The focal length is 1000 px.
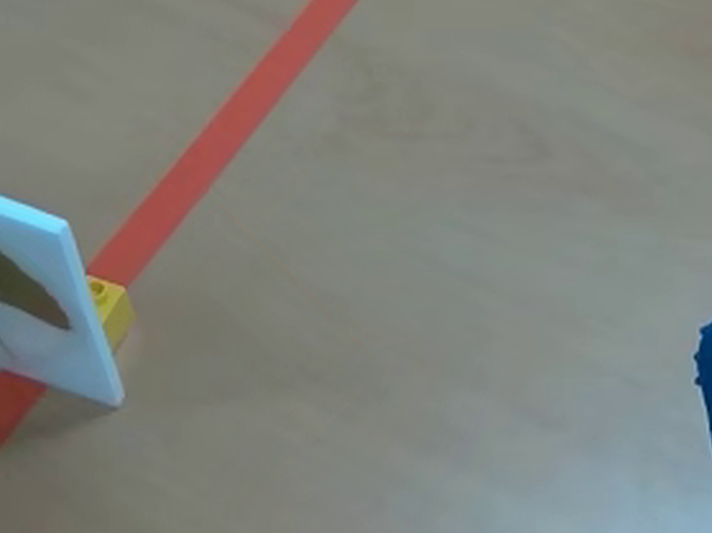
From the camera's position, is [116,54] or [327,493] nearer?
[327,493]

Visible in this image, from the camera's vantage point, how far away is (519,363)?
38.9 centimetres

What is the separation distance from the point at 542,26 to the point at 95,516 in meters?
0.309

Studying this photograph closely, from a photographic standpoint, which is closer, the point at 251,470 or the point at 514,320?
the point at 251,470

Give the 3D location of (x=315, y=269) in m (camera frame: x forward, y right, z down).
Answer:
(0.411, -0.016, 0.001)

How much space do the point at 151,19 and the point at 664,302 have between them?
275 millimetres

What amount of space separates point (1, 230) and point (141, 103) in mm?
167

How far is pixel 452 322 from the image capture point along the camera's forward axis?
0.399m

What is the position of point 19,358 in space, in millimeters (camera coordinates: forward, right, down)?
(371, -124, 34)

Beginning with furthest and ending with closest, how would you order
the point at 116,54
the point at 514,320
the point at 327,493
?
the point at 116,54 > the point at 514,320 > the point at 327,493

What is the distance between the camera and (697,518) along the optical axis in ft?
1.160

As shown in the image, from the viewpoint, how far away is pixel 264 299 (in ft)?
1.320

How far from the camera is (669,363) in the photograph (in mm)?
391

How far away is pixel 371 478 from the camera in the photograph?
0.361m

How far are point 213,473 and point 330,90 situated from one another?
0.192 meters

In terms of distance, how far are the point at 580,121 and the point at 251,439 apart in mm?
213

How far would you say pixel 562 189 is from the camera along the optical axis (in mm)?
437

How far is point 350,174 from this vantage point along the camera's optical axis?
0.439 m

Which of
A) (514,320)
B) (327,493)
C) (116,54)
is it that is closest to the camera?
(327,493)

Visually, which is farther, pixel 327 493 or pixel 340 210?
pixel 340 210

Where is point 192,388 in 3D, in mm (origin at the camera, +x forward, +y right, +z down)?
(380, -62, 47)

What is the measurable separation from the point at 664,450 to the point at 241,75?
25.2 cm

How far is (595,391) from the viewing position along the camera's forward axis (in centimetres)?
38.3
